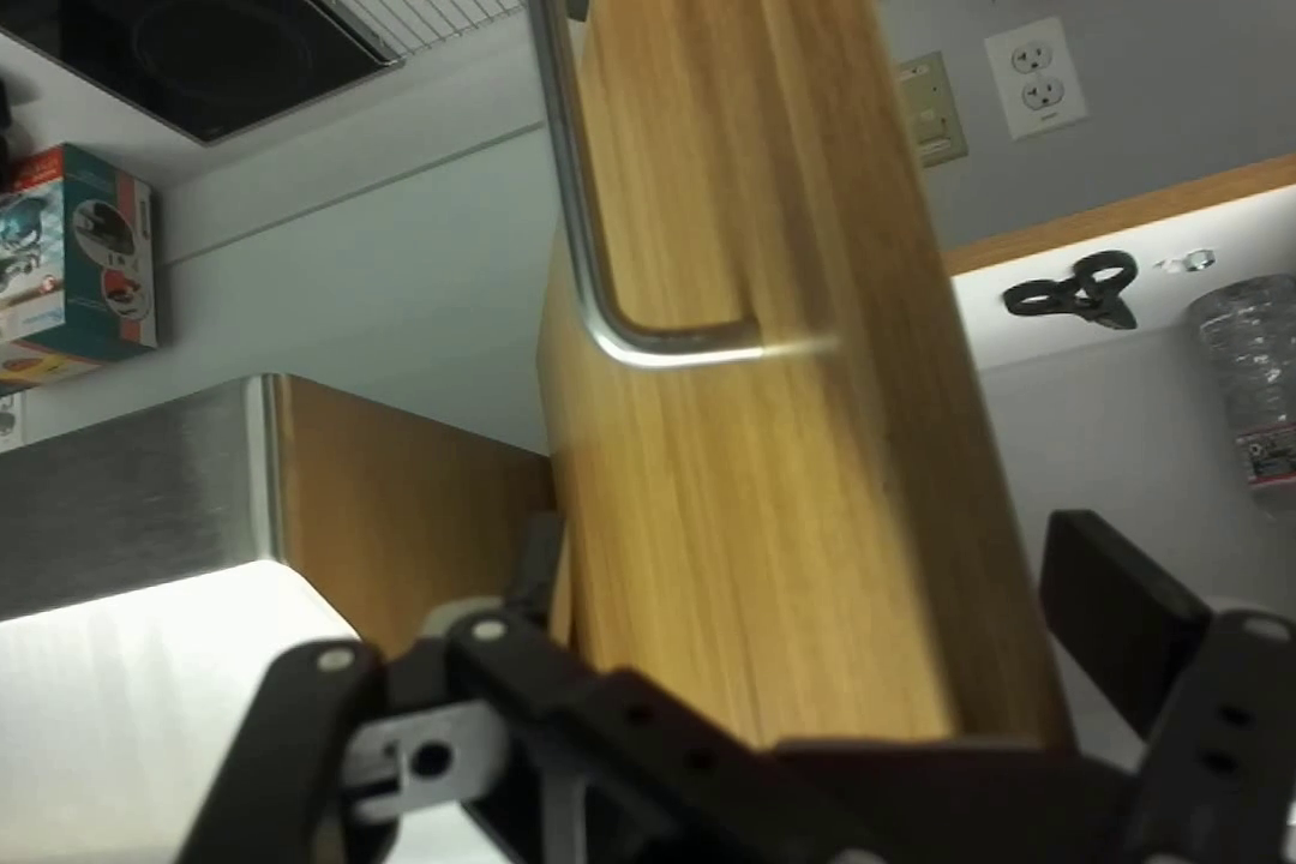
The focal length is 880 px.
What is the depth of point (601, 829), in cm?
10.3
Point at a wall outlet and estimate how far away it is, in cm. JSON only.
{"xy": [1037, 79], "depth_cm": 86.2}
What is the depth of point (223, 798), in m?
0.087
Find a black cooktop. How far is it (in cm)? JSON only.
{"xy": [210, 60], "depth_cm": 90.2}
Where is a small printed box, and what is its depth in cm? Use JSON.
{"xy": [24, 288], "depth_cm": 95.8}
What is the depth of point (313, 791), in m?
0.087
